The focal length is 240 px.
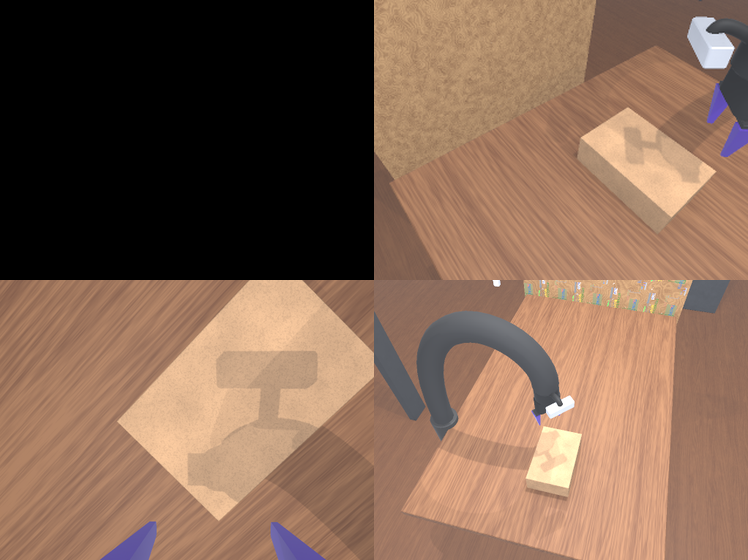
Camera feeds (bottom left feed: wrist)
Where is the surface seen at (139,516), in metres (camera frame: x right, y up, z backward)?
(-0.054, -0.113, -0.286)

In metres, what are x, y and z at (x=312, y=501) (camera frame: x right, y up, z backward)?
(0.139, -0.090, -0.252)

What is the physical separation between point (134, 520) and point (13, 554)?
16.3 cm

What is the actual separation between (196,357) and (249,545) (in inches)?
8.60

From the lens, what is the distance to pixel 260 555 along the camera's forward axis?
267 millimetres

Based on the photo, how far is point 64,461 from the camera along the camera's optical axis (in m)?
0.29

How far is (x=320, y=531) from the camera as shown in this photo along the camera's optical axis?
0.832 feet

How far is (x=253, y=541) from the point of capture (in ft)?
0.88

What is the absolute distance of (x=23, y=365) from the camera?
29.1 centimetres

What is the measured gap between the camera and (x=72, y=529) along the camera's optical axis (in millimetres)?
301

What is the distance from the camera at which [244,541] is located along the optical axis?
269mm

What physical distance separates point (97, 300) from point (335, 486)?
0.33 meters

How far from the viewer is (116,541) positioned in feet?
0.96

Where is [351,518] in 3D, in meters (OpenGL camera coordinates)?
(0.182, -0.109, -0.247)

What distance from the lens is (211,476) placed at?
0.669 feet
